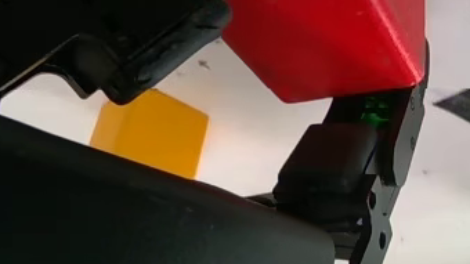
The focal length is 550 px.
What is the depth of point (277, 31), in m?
0.140
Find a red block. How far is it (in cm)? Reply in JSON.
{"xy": [328, 20], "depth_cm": 12.9}
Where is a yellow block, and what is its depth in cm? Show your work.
Location: (156, 132)
Edge pixels: (100, 110), (203, 144)
Size in the image = sqrt((203 - 100)^2 + (144 - 110)^2) = 108 px
True size: about 6.0 cm
Depth = focal length * true size / size in the image = 550 * 6.0 / 108 = 30.6 cm
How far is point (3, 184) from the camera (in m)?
0.055
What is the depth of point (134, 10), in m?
0.083
